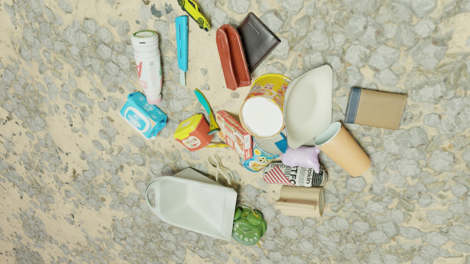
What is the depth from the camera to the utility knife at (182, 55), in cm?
86.7
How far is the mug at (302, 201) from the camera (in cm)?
89.0
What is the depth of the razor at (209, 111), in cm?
91.4
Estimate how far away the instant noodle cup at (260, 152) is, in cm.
88.0
